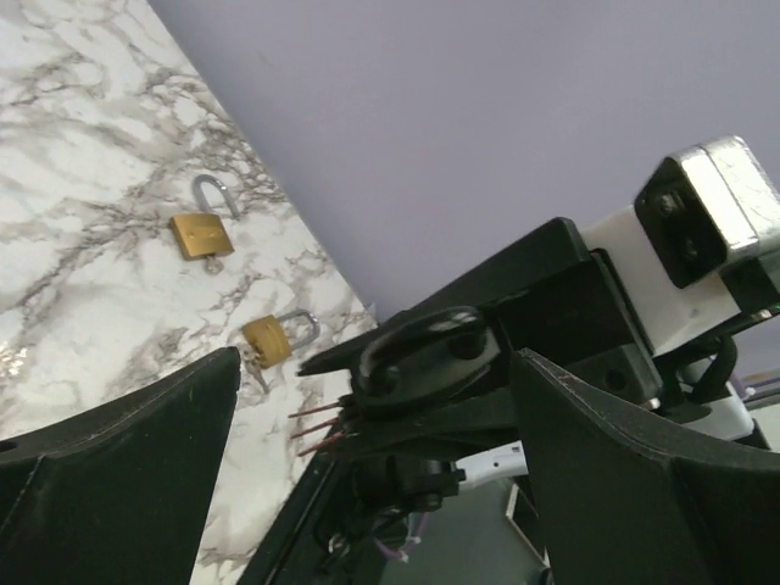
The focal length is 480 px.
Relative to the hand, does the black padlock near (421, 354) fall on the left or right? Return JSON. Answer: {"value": "right"}
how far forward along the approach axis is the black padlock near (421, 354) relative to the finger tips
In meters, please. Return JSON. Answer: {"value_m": 0.012}
